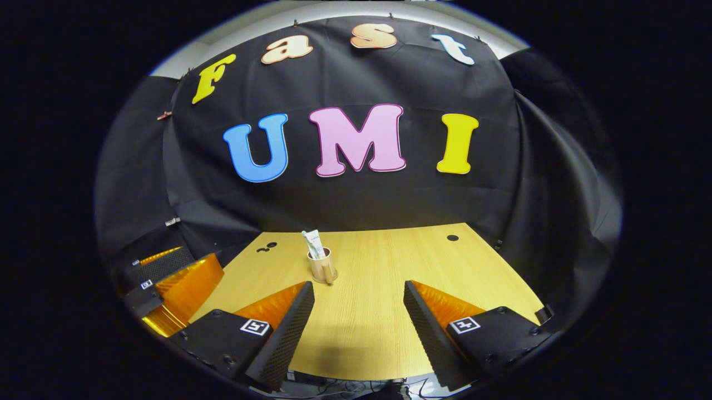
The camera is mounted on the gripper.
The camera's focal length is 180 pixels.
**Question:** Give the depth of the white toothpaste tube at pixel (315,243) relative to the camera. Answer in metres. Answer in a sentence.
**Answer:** I'd say 0.477 meters.

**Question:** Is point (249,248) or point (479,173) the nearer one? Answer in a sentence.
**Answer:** It's point (479,173).

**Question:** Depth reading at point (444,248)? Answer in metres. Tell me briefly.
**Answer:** 0.663 meters or so.

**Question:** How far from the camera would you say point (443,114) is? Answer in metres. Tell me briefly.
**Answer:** Depth: 0.565 meters.

